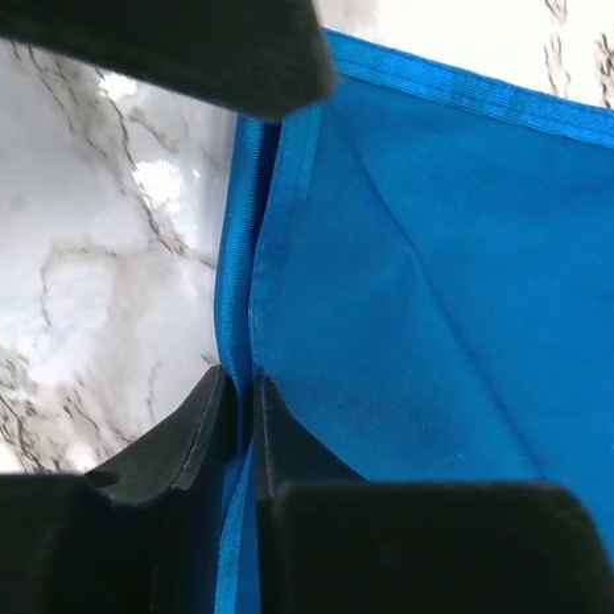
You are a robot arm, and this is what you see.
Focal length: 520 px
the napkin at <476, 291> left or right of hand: right
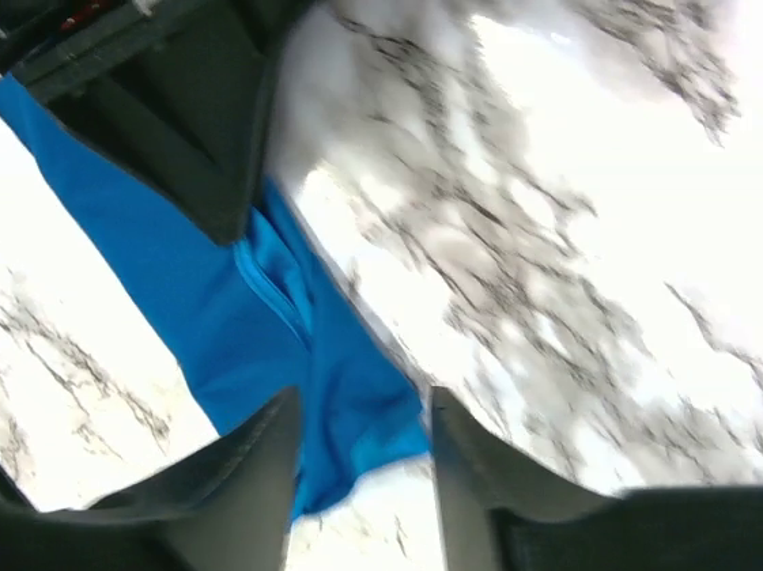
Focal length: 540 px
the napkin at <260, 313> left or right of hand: left
